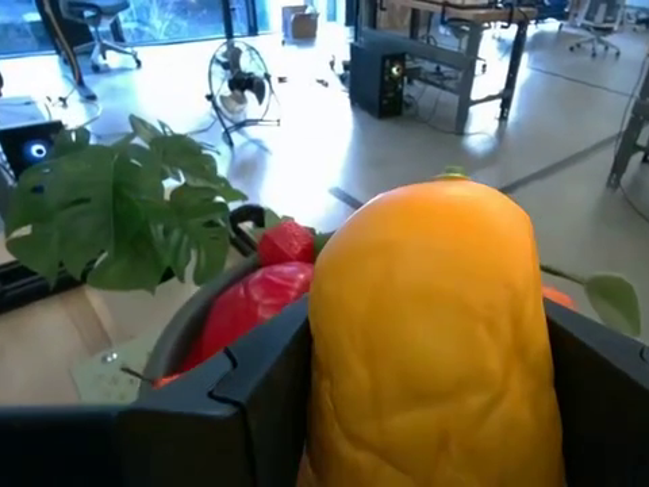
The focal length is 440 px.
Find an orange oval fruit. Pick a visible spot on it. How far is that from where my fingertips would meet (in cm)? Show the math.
Where the fingertips would meet: pixel (429, 316), depth ≈ 10.9 cm
Orange oval fruit: pixel (433, 407), depth ≈ 7.2 cm
Forward = object depth - fingertip depth = 7.2 - 10.9 = -3.7 cm
Right of the fingertips ≈ -0.3 cm
Down from the fingertips ≈ 0.9 cm
Distance = sqrt(forward^2 + right^2 + down^2) = sqrt((-3.7)^2 + (-0.3)^2 + 0.9^2) = 3.8 cm
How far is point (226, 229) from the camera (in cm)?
41.8
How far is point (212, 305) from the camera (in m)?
0.23
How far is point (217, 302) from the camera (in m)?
0.22
